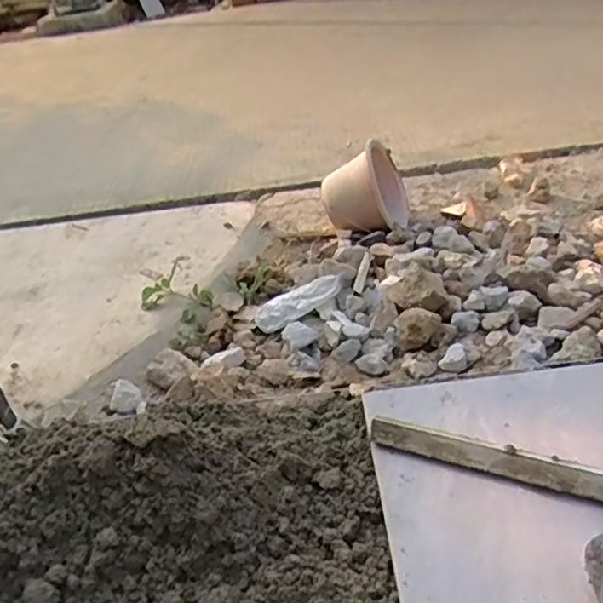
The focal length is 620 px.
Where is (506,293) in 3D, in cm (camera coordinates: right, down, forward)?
(39.6, -1.6, 120.4)

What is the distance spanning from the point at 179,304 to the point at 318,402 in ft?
1.58

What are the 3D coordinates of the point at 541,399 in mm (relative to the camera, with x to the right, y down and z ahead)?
(344, 140, 894)

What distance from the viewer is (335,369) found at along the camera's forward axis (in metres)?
1.18

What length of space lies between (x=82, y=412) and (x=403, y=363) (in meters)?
0.60

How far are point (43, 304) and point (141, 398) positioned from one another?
1.549 feet

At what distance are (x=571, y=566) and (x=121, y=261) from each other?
124.4 cm

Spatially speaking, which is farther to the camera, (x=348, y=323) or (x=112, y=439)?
(x=348, y=323)

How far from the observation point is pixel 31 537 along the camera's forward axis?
2.529 ft

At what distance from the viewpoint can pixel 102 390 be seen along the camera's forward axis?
3.954 ft

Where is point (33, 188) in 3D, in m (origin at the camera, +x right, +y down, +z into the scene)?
(-0.910, -0.383, 2.115)

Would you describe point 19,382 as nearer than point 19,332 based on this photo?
Yes

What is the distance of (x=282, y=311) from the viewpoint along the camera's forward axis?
4.394ft

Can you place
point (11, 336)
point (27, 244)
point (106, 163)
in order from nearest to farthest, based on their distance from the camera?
point (11, 336), point (27, 244), point (106, 163)

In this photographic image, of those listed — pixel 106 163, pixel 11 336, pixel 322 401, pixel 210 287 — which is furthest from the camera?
pixel 106 163

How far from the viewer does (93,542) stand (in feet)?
2.48

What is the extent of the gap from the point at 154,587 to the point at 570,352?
0.76 m

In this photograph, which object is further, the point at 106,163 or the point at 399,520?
the point at 106,163

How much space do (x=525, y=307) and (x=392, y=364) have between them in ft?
0.92

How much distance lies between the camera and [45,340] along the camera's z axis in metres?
1.35

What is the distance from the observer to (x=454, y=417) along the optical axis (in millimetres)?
907

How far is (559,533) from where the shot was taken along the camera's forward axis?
2.417 ft

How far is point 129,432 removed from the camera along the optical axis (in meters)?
0.79
